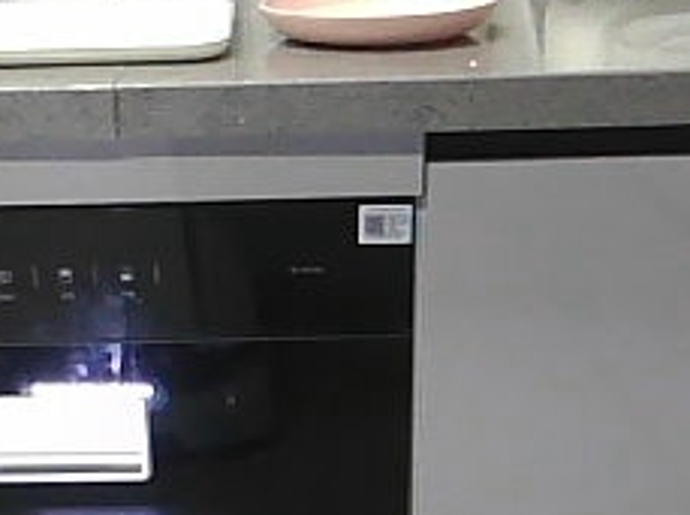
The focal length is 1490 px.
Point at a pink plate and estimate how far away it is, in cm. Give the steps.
Position in the image: (360, 28)
Opposite edges: (266, 16), (489, 16)
Size in pixels = 489 - 266 = 223 px
Physical size ~ 17.7 cm
Distance from the camera = focal length * physical size / size in pixels = 1490 * 17.7 / 223 = 118.3 cm
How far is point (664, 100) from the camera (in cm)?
107.3
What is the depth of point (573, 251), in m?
1.13
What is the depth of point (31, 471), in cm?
122.1
